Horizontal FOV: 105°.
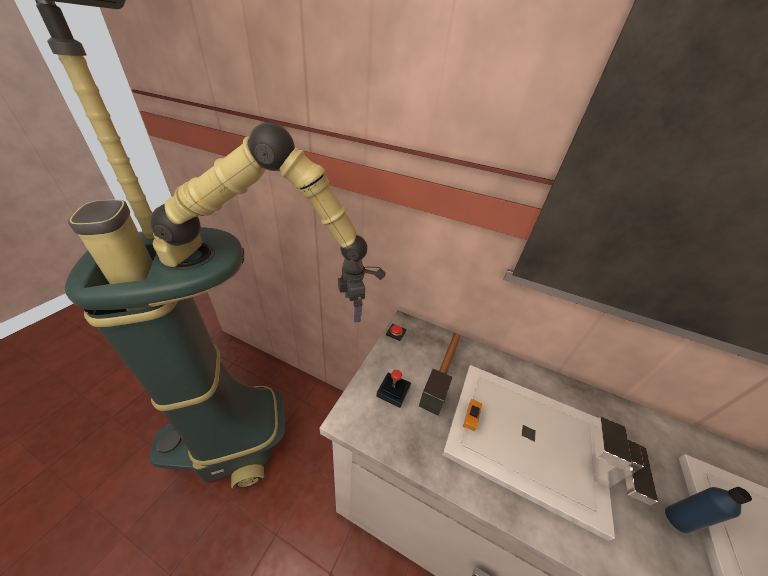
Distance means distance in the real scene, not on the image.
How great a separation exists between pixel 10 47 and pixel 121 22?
150.8cm

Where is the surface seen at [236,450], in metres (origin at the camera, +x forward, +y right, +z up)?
(1.368, -0.681, -0.750)

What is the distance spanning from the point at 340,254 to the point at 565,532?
45.07 inches

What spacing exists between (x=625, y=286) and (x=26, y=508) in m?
2.627

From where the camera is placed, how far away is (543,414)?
37.84 inches

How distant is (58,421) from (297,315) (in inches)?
58.04

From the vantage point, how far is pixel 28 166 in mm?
2028

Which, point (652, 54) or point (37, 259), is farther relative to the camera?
point (37, 259)

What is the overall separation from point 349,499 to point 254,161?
52.01 inches

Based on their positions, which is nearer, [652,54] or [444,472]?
[652,54]

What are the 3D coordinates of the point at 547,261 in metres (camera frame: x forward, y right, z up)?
(0.911, 0.502, 0.081)

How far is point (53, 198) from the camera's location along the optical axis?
7.190ft

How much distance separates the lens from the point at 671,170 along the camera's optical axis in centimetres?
67.7

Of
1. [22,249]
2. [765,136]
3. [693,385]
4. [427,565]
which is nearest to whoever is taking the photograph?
[765,136]

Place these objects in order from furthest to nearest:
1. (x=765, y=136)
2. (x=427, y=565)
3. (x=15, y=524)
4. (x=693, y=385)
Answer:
1. (x=15, y=524)
2. (x=427, y=565)
3. (x=693, y=385)
4. (x=765, y=136)

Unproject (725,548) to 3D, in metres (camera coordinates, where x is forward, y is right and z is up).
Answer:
(0.730, 0.842, -0.642)

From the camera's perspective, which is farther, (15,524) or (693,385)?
(15,524)

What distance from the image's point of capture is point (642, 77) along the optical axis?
619 mm

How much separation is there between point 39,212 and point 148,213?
7.164ft

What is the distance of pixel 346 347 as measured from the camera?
167.4cm

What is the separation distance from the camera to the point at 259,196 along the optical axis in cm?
131.8

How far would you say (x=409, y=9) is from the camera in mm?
736

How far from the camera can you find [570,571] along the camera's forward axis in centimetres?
70.8
